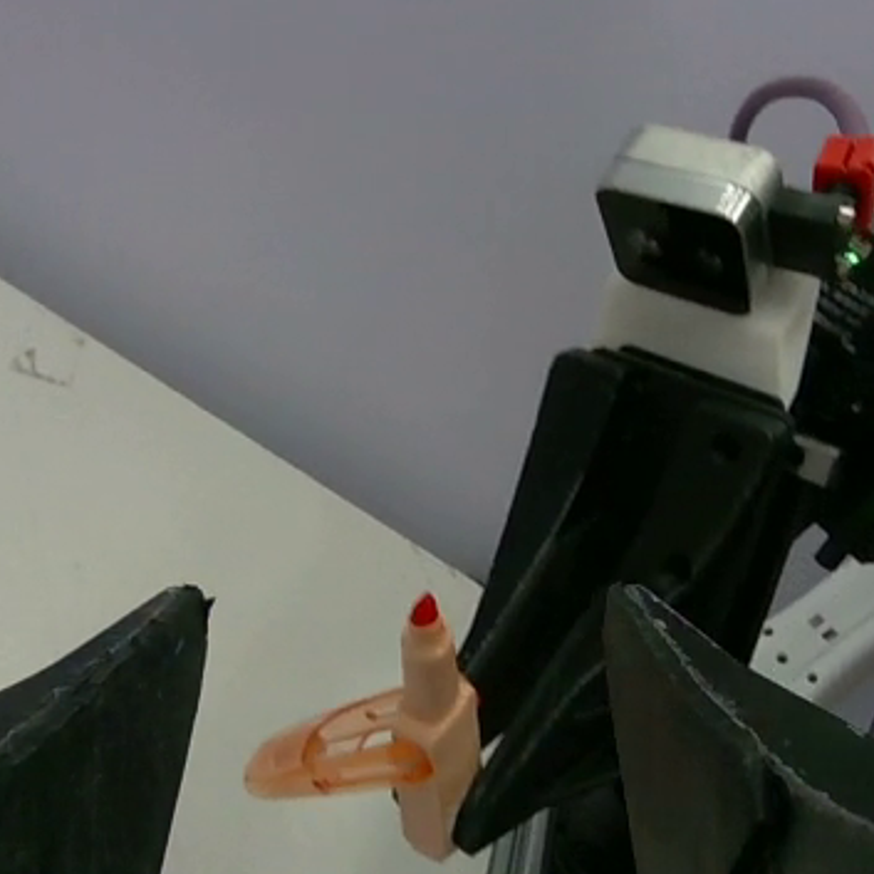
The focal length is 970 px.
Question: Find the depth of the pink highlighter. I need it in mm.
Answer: 205 millimetres or so.

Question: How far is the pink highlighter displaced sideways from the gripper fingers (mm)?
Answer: Just about 5 millimetres to the left.

